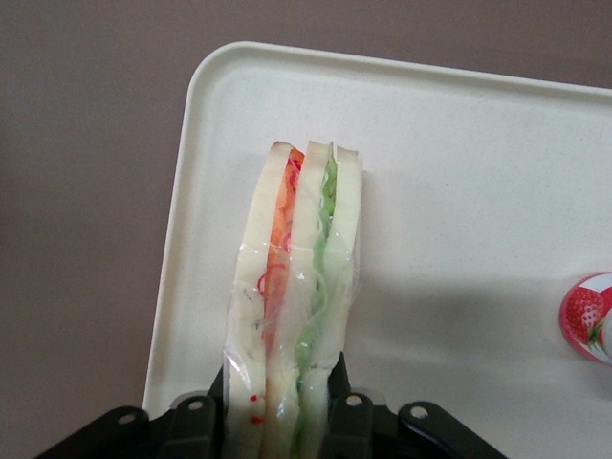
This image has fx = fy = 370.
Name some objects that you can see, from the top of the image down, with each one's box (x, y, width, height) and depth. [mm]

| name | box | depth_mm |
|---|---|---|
| white tray | [144, 43, 468, 416] | 205 |
| red strawberry container | [559, 273, 53, 92] | 183 |

